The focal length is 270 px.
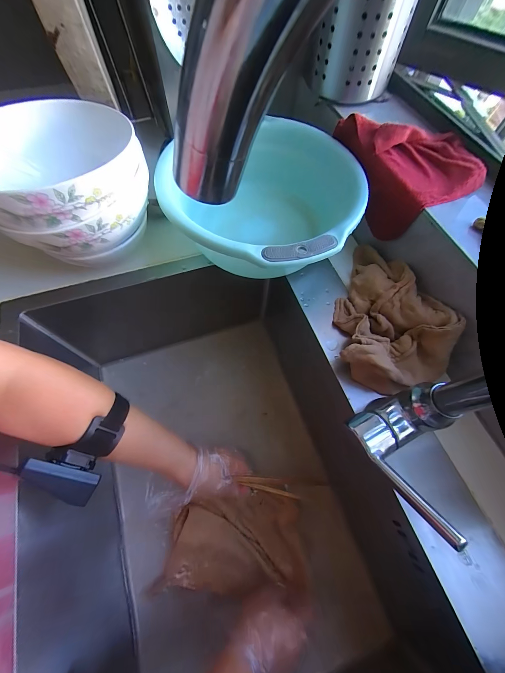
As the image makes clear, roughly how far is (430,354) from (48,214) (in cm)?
40.5

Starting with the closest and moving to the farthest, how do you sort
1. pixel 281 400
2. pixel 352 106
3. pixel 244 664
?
pixel 244 664
pixel 352 106
pixel 281 400

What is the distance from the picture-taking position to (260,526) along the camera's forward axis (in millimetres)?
424

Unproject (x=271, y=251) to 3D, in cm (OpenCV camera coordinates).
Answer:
(2.0, -9.0, 28.3)

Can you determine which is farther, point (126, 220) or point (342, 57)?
point (342, 57)

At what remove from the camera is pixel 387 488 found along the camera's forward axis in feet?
1.357

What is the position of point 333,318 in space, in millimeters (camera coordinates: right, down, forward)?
(109, -24, 356)

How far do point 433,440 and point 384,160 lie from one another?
336 mm

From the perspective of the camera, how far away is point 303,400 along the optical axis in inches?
20.19

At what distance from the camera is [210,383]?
0.535 metres

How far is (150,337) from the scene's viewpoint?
0.504m

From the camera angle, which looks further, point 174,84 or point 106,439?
point 174,84

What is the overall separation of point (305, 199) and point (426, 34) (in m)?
0.282

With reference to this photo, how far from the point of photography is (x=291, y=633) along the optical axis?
1.043 ft

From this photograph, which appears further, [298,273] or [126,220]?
[298,273]

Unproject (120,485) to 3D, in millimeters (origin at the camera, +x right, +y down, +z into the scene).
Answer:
(-235, 264, 482)

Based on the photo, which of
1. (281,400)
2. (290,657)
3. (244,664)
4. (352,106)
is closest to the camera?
(244,664)

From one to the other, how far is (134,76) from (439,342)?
2.568 feet

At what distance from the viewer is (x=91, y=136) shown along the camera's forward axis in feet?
1.023

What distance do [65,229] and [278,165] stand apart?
31.9 cm

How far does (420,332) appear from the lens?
0.296m

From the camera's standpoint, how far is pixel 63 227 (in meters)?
0.253

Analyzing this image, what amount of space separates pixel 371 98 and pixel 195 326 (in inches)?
17.76
